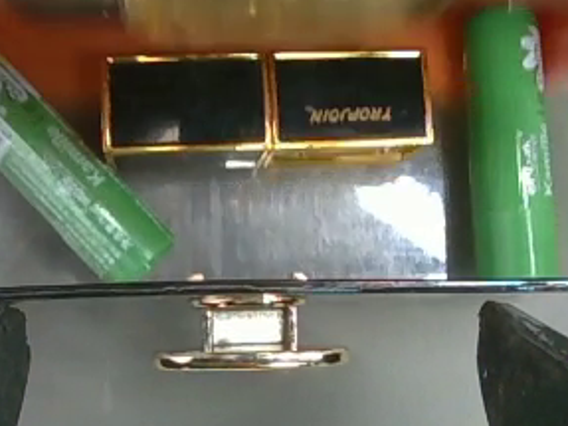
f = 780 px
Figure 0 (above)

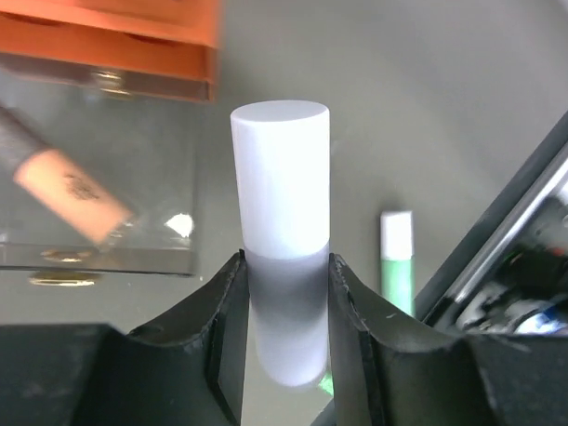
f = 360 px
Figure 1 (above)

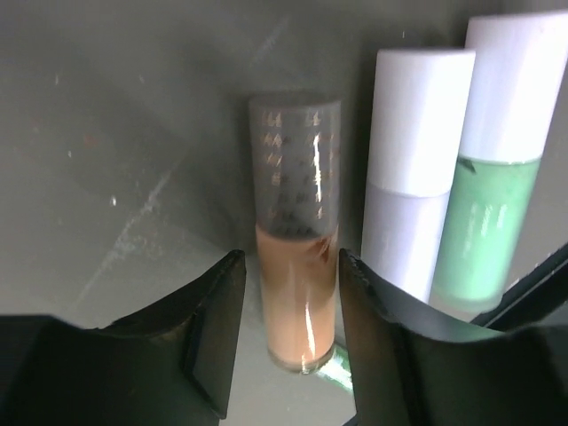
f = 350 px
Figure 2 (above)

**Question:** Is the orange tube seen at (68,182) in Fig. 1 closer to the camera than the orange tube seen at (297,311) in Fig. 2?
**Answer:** No.

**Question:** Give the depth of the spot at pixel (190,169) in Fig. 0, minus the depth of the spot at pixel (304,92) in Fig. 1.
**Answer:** -6 in.

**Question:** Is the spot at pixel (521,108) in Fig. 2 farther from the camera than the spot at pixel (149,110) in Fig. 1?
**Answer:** No.

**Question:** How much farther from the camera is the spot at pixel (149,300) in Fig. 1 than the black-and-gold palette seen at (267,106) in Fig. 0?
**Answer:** 6 in.

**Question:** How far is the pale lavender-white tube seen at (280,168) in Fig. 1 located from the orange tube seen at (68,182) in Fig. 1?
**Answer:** 7 in.

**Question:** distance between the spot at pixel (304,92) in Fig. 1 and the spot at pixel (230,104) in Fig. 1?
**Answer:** 3 in.

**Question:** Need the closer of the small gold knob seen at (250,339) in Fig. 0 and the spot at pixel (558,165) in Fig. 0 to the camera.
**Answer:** The small gold knob seen at (250,339) in Fig. 0.

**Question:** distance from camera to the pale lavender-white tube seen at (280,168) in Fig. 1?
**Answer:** 4 in.

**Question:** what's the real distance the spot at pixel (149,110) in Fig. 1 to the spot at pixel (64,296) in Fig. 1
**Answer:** 7 in.

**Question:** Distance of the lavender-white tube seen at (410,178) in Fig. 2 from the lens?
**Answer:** 5 in.

